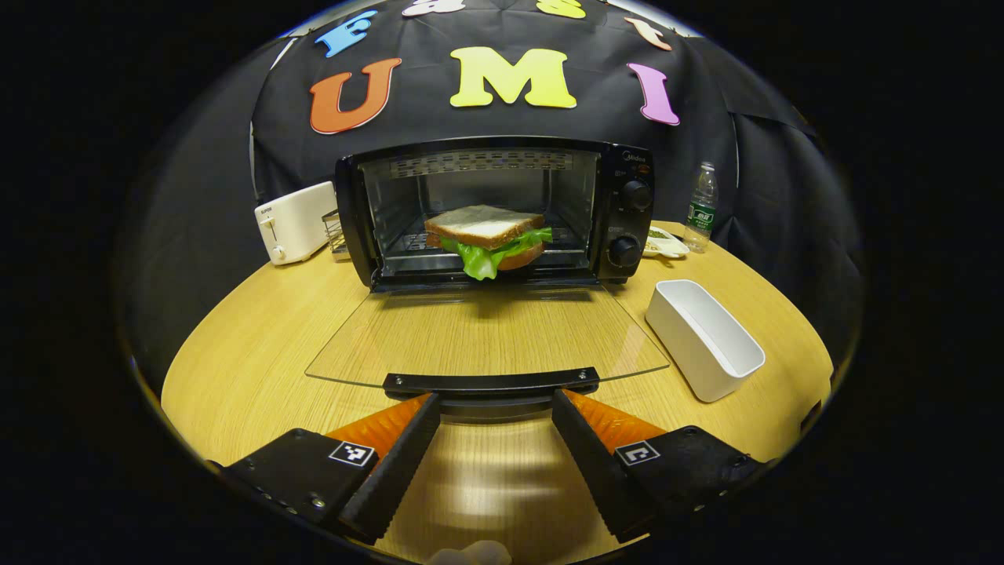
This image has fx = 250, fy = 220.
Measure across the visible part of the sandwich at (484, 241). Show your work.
True size ~ 12.8 cm
Edges: (434, 246), (551, 236)
Apparent size = sqrt((551 - 434)**2 + (246 - 236)**2) = 117 px
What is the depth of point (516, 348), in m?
0.214
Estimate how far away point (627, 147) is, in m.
0.182
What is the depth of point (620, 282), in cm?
29.0
